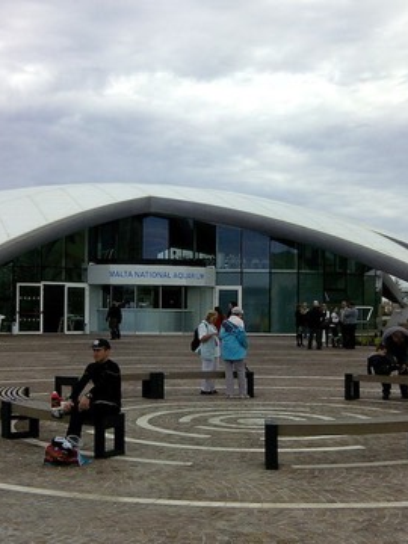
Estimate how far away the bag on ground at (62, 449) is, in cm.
785.2
